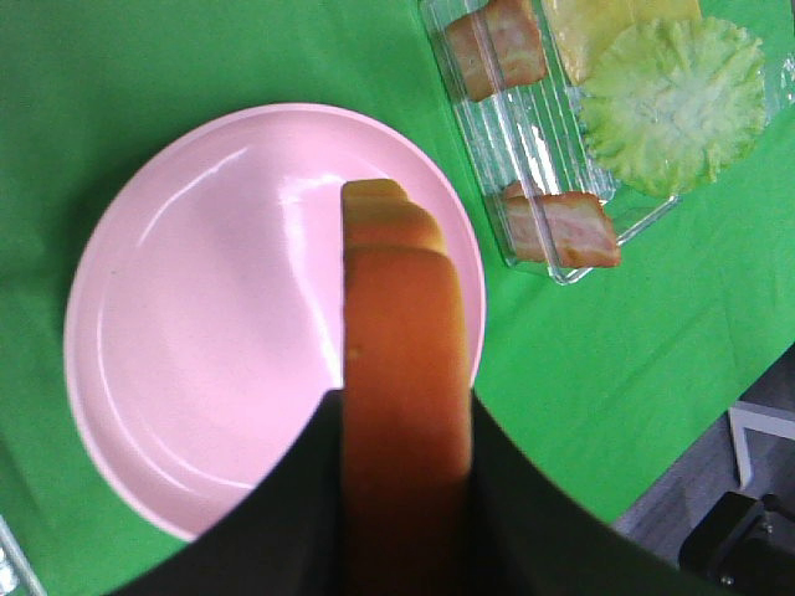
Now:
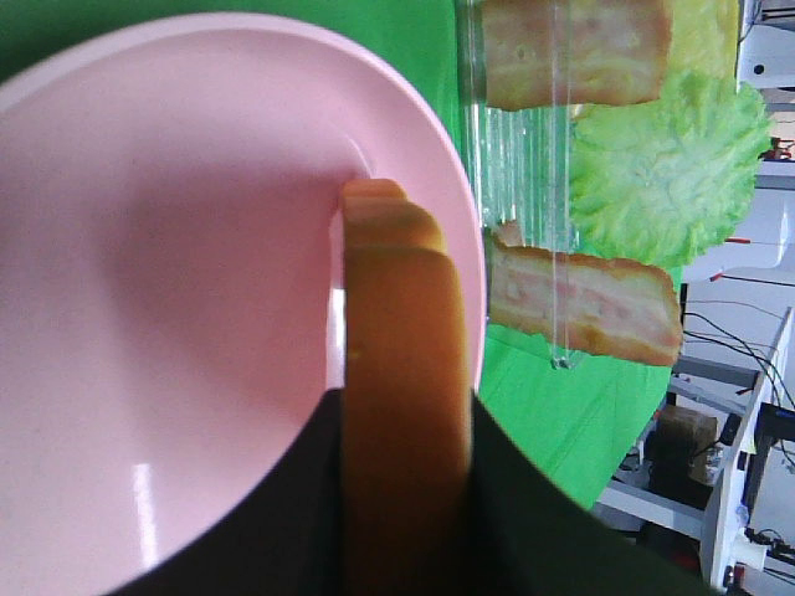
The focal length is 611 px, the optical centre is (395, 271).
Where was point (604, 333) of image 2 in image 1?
[577, 250]
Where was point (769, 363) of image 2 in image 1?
out of view
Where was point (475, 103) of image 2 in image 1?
[464, 99]
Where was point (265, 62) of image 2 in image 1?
[266, 128]
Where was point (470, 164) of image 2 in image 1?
[469, 144]
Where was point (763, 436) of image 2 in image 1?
out of view
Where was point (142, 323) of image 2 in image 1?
[231, 280]
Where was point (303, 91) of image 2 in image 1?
[298, 136]
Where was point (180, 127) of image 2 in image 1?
[230, 174]
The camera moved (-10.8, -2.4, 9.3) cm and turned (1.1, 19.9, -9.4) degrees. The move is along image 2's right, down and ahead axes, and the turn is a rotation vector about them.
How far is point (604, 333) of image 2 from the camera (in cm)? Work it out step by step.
Same point in image 1: (577, 250)
Lens distortion: small
With the camera's turn undone = (577, 250) rotated by (-1.1, -19.9, 9.4) degrees = (361, 274)
Shift in x = 361 − 604 = -243 px
Pixels from centre = 361 − 395 = -34 px
Depth = (focal length × move right − pixels from centre × move ahead) / shift = (611 × (-10.8) − (-34) × 9.3) / (-243) = (-6598.8 − (-316.2)) / (-243) = -6282.6 / (-243) = 25.9 cm
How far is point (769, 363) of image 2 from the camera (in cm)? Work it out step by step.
Same point in image 1: out of view, so can't triangulate
Depth by eye ≈ 244.4 cm
